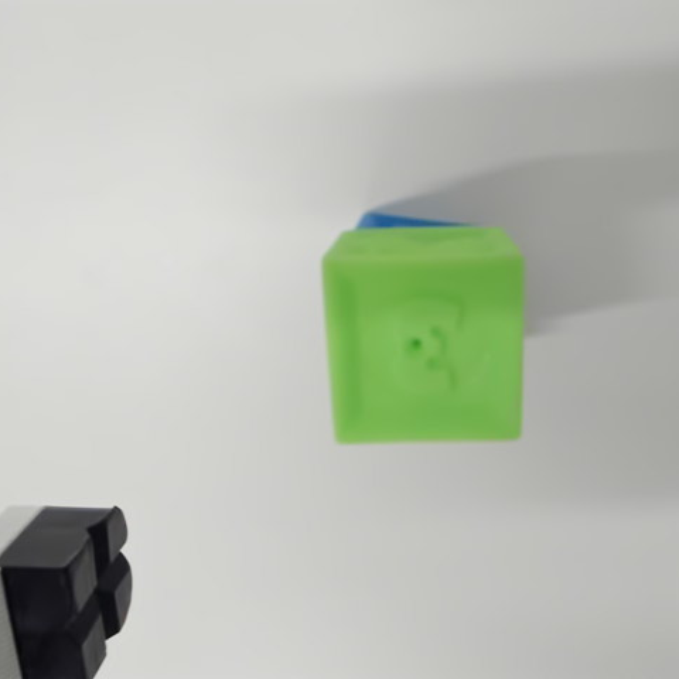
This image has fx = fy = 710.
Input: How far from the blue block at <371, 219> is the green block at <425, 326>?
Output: 9.7 centimetres
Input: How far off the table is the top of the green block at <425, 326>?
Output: 10.4 centimetres
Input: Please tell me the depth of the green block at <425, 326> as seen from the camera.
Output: 20.1 centimetres
